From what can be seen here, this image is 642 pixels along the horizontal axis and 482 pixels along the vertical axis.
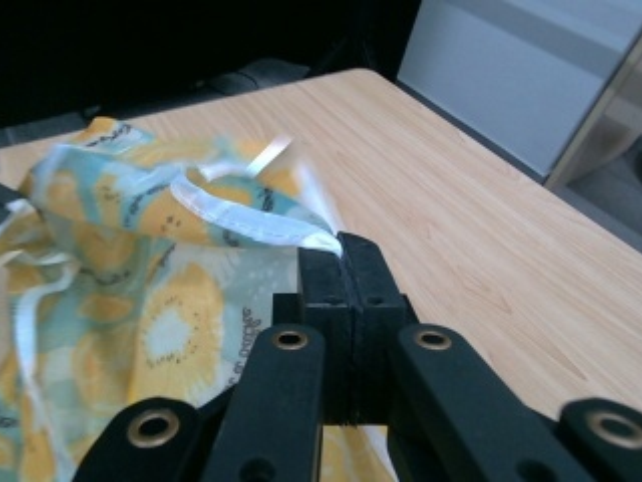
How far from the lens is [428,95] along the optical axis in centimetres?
165.3

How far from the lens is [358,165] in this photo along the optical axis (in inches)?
19.60

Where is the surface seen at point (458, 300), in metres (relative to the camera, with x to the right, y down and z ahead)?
(0.118, 0.051, 0.384)

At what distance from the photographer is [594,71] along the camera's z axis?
4.091 ft

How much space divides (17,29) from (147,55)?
30.5 centimetres

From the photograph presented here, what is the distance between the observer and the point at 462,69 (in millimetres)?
1511

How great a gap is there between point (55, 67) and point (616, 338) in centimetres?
123.0

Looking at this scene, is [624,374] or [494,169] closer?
[624,374]

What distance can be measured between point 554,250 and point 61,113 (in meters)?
1.20

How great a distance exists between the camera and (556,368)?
13.81 inches

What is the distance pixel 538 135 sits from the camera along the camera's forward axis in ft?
4.70

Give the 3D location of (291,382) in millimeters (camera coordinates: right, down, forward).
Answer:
(-4, 20, 60)

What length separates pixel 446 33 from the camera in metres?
1.49

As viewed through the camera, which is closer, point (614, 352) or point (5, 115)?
point (614, 352)

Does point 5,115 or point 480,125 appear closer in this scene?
point 5,115

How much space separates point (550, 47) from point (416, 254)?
1.20 metres

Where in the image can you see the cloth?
(143, 302)

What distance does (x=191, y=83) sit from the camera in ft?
4.22
